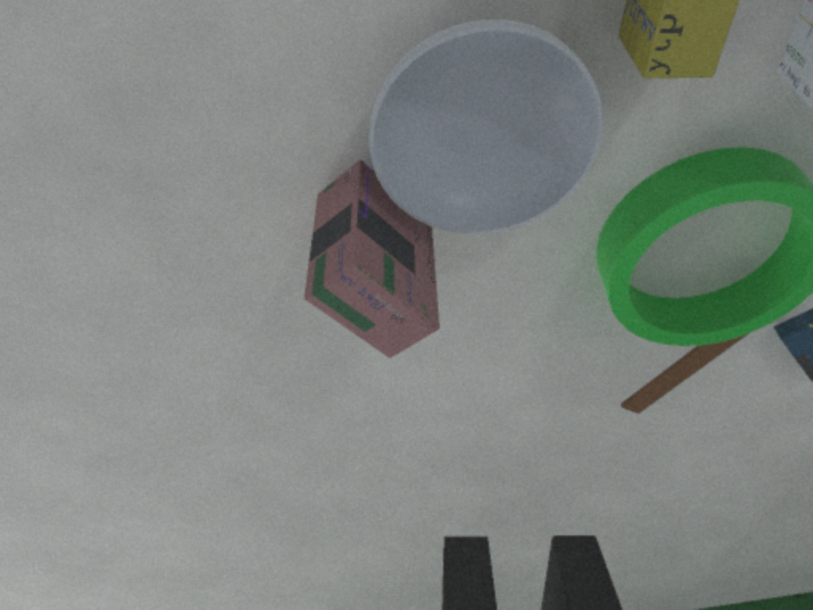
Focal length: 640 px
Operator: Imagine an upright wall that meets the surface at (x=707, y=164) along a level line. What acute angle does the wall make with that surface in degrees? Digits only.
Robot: 0
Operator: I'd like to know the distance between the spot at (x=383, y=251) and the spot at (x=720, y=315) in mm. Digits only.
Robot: 174
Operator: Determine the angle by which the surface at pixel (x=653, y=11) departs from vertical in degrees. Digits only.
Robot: 1
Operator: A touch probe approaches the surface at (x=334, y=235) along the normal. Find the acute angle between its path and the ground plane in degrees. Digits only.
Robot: 0
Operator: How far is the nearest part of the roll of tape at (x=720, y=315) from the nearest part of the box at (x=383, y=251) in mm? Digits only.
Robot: 76
